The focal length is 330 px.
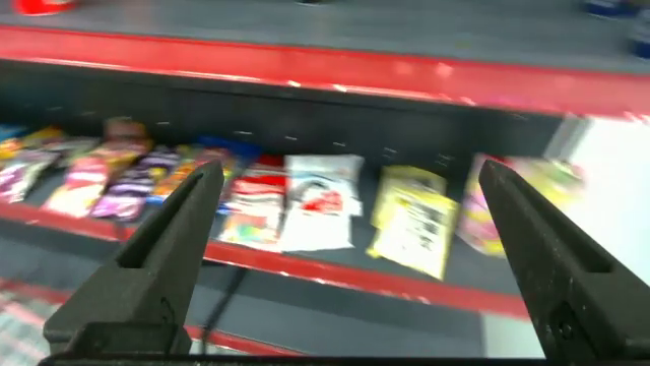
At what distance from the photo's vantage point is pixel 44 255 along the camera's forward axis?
3.655ft

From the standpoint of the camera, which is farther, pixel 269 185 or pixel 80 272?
pixel 80 272

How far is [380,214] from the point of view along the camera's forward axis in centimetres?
71.9

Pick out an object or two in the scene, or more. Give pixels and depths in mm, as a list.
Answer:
- shelf (305, 71): 368 mm

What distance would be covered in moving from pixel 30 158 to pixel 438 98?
3.270ft

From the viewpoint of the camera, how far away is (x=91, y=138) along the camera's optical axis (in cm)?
94.3

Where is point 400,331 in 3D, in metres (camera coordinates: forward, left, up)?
(0.962, -0.209, -0.421)

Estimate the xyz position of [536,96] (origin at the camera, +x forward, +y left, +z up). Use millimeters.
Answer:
(332, -207, 88)

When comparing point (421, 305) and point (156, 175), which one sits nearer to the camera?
point (156, 175)

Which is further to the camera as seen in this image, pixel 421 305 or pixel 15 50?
pixel 421 305

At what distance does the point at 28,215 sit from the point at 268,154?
1.892 feet

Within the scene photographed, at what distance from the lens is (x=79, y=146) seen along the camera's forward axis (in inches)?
35.86

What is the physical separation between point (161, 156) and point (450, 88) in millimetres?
752

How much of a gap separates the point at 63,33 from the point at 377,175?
0.63 meters

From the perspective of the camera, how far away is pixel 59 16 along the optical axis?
45.5 cm

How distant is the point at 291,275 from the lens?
67.9 centimetres

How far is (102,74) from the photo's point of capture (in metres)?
0.82

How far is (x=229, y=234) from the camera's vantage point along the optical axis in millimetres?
694
